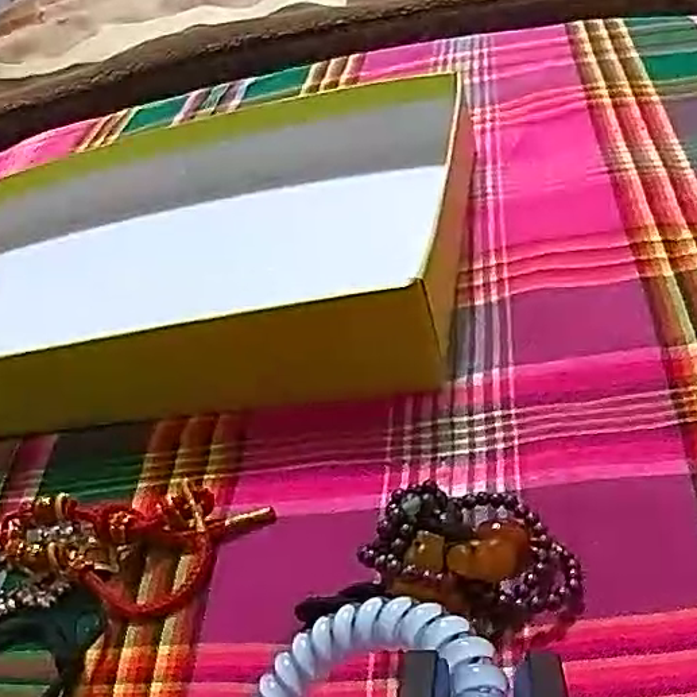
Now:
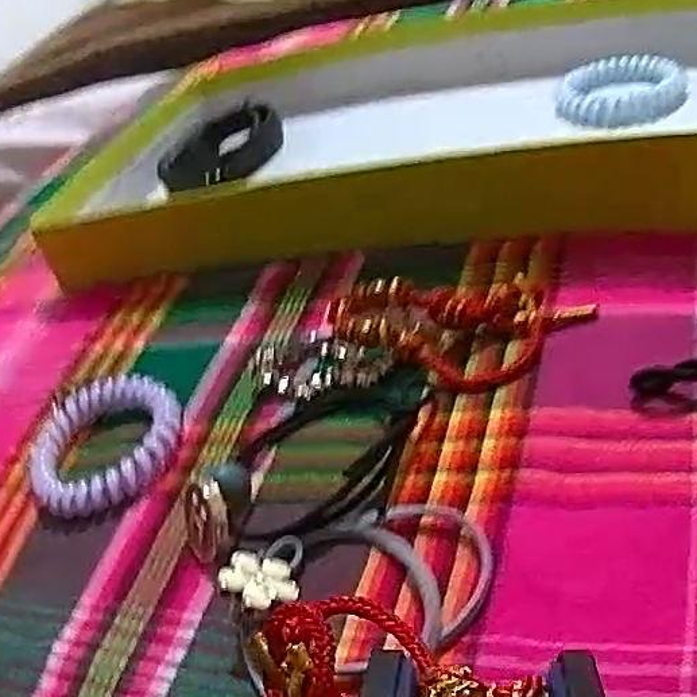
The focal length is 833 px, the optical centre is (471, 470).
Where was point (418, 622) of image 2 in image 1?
out of view
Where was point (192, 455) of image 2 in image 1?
out of view
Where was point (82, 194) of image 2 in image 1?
out of view
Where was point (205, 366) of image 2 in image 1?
out of view
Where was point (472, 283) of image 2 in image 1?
[151, 478]
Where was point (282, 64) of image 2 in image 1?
[11, 182]
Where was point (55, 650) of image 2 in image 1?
out of view
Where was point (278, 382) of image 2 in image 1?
out of view
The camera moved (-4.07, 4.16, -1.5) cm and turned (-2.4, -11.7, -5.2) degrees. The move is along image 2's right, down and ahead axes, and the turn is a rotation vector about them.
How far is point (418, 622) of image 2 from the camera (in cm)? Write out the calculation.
In image 1: out of view, so can't triangulate
Depth by eye ≈ 16.6 cm
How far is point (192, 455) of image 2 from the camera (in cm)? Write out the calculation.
In image 1: out of view, so can't triangulate
Depth by eye ≈ 22.3 cm
